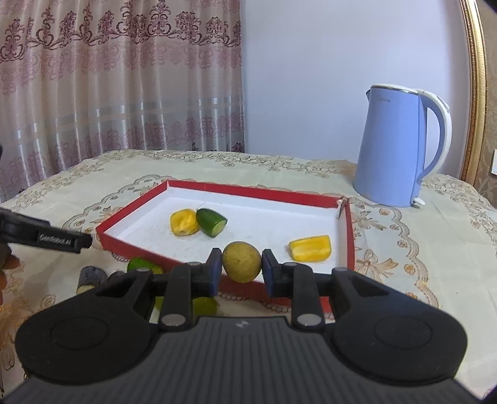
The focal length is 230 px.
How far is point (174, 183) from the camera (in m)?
0.424
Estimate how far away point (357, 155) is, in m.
1.093
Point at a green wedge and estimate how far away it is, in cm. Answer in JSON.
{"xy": [211, 222], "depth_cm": 29.7}
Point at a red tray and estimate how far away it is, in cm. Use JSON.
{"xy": [346, 245], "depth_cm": 25.4}
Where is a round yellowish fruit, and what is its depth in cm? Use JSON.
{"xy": [241, 262], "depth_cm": 13.1}
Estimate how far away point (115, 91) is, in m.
0.870
